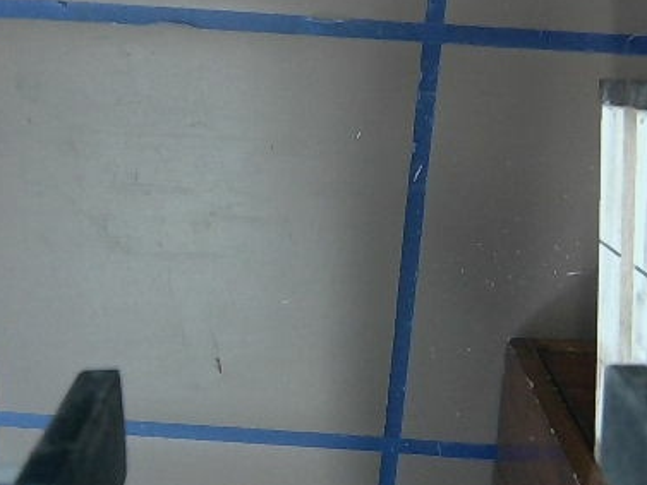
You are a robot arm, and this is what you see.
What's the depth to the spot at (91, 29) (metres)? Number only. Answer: 0.400
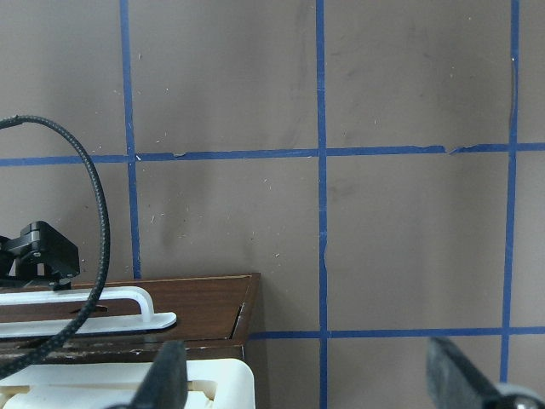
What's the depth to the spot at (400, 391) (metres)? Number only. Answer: 0.526
